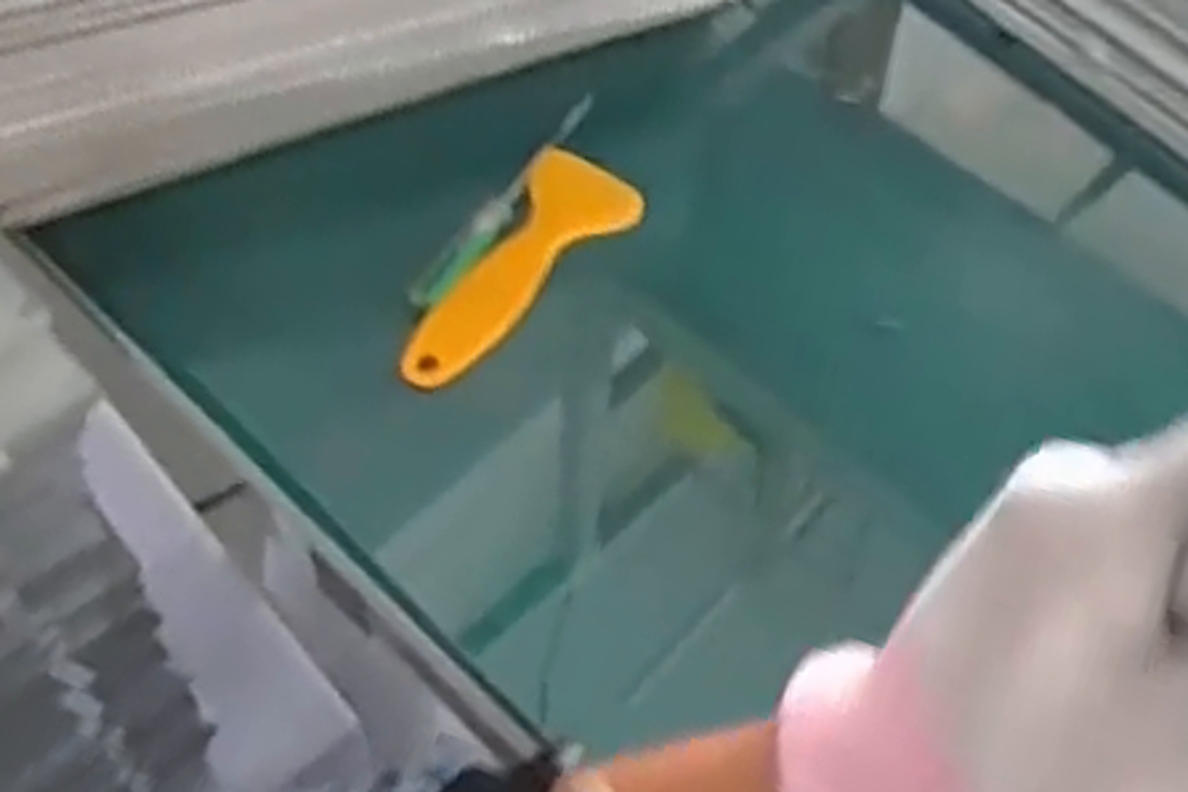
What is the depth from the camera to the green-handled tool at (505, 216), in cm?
64.3
